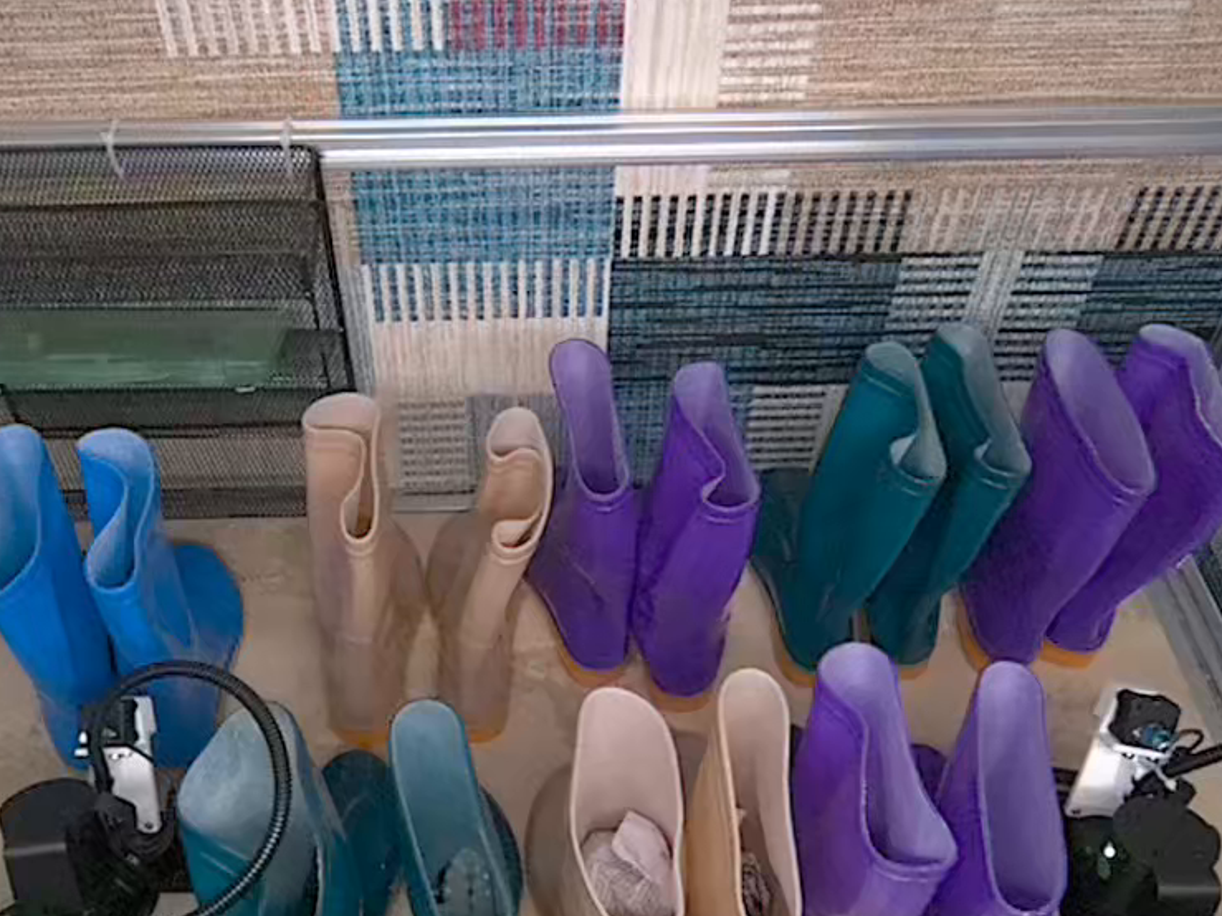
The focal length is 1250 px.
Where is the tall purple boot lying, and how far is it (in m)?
(1202, 450), 0.899 m
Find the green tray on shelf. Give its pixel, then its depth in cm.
(4, 348), 99.7 cm
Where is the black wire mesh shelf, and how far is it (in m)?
(192, 301), 1.096 m
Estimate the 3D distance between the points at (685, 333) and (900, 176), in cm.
22.2
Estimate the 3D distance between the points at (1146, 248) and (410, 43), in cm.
64.3
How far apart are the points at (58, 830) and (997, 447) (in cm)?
67.8
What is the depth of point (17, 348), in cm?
99.6
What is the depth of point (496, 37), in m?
0.913
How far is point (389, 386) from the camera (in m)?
1.173
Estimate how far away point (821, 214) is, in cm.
104.5
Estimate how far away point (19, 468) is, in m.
0.932
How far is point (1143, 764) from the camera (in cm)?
78.3
